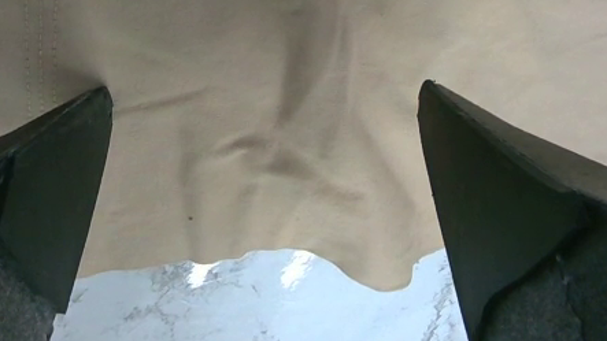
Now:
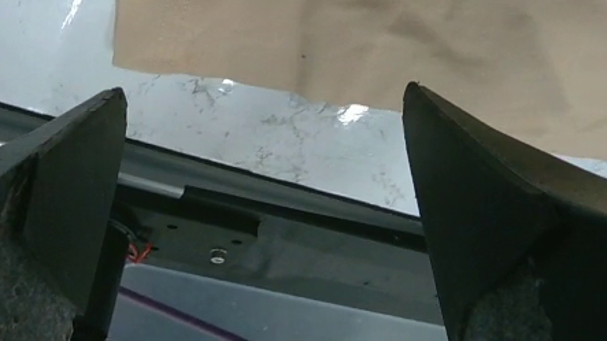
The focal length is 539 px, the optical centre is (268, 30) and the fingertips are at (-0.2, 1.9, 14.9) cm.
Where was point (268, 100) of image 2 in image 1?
[128, 292]
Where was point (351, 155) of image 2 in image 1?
[227, 324]
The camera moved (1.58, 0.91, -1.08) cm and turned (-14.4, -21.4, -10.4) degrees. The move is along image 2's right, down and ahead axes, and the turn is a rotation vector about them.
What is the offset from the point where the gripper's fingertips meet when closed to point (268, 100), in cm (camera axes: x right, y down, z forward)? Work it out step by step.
Match in image 1: (128, 292)
Lens distortion: small
Corrected for the turn = (128, 292) rotated by (14.4, 21.4, 10.4) degrees = (307, 125)
Shift in x = 307 − 268 = 39 px
Pixels from centre = 307 − 268 = 39 px
Depth = (focal length × move right − pixels from centre × move ahead) / shift = (539 × 1.58 − 39 × (-1.08)) / 39 = (851.62 − (-42.12)) / 39 = 893.74 / 39 = 22.9 cm
Right of the camera = (x − centre x) × depth / focal length = (268 − 268) × 22.9 / 539 = 0.0 cm
Down from the camera = (y − centre y) × depth / focal length = (100 − 30) × 22.9 / 539 = 3.0 cm
From the fingertips = (right, down, depth) − fingertips = (0.0, 3.0, 22.9) − (-0.2, 1.9, 14.9) = (0.2, 1.1, 8.0) cm
If I closed now, would that point be between the fingertips? no
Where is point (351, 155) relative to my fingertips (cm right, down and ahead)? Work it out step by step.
Match in image 1: (227, 324)
Lens distortion: small
Corrected for the turn = (227, 324) rotated by (14.4, 21.4, 10.4) degrees = (389, 178)
Shift in x = 389 − 351 = 38 px
Pixels from centre = 389 − 268 = 121 px
Depth = (focal length × move right − pixels from centre × move ahead) / shift = (539 × 1.58 − 121 × (-1.08)) / 38 = (851.62 − (-130.68)) / 38 = 982.3 / 38 = 25.8 cm
Right of the camera = (x − centre x) × depth / focal length = (351 − 268) × 25.8 / 539 = 4.0 cm
Down from the camera = (y − centre y) × depth / focal length = (155 − 30) × 25.8 / 539 = 6.0 cm
From the fingertips = (right, down, depth) − fingertips = (4.0, 6.0, 25.8) − (-0.2, 1.9, 14.9) = (4.2, 4.1, 10.9) cm
If I closed now, would that point be between the fingertips? no
